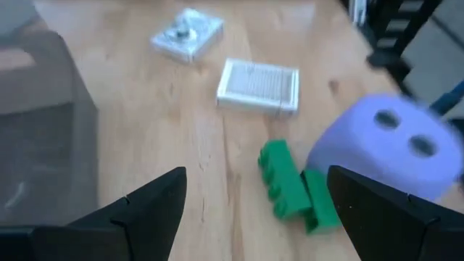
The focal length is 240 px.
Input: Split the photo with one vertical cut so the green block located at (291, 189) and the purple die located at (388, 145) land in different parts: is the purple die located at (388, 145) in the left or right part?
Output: right
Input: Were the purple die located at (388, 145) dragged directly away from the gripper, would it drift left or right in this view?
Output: right
